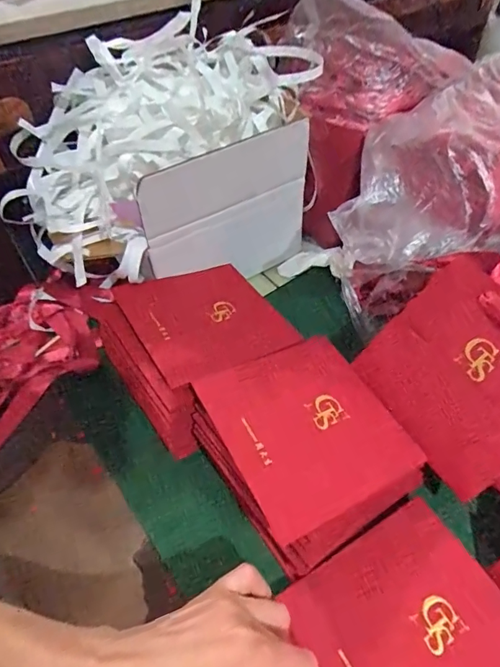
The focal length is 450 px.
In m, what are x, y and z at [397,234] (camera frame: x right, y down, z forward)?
(0.126, -0.085, 0.378)

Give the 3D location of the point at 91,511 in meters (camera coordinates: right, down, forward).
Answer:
(-0.133, 0.149, 0.380)

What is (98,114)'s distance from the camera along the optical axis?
39.0 cm

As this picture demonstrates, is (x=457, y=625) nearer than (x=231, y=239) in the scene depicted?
Yes

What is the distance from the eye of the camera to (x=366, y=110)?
1.474 feet

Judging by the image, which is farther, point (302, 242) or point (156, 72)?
point (302, 242)

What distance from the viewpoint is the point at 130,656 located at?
241 millimetres

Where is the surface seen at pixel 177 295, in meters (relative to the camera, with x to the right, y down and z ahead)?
(-0.074, -0.040, 0.452)

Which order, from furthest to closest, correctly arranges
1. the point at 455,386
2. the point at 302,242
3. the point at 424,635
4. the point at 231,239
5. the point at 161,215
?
the point at 302,242
the point at 231,239
the point at 161,215
the point at 455,386
the point at 424,635

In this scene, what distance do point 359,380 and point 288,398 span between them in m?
0.07

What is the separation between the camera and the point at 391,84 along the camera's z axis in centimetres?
44.9

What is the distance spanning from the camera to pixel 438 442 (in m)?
0.35

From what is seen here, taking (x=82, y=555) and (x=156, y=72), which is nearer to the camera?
(x=82, y=555)

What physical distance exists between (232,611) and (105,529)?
157mm

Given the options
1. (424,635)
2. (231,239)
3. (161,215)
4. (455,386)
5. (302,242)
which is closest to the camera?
(424,635)

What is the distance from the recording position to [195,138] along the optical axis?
1.325 ft

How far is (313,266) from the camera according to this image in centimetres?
54.6

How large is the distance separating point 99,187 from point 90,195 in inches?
0.45

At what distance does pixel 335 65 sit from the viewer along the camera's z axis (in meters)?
0.46

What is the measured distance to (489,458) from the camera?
340mm

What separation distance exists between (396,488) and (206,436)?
0.517ft

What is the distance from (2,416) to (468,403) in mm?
422

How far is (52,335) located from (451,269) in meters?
0.41
